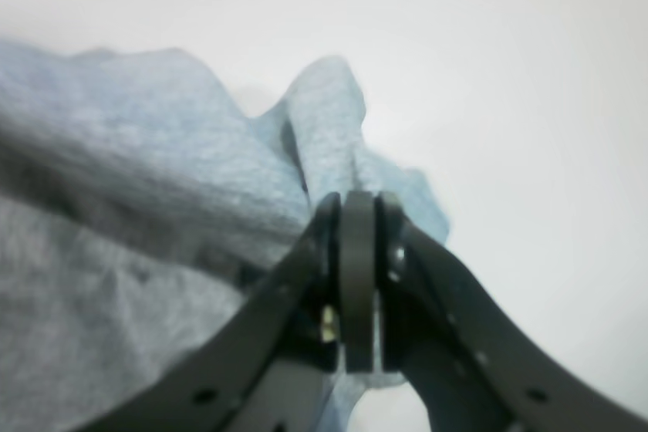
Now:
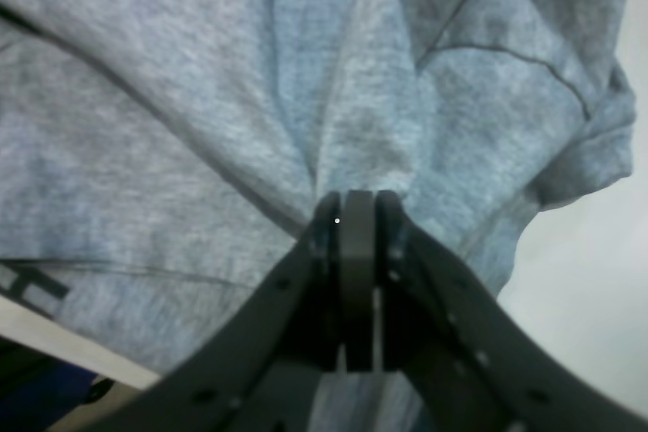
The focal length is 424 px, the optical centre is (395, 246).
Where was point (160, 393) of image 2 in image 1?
on the gripper
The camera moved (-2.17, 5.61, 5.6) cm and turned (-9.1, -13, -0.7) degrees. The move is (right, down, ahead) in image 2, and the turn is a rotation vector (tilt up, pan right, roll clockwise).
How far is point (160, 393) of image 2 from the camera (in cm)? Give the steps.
Same point in image 1: it moves with the camera, so can't triangulate
Depth ≈ 5.8 cm
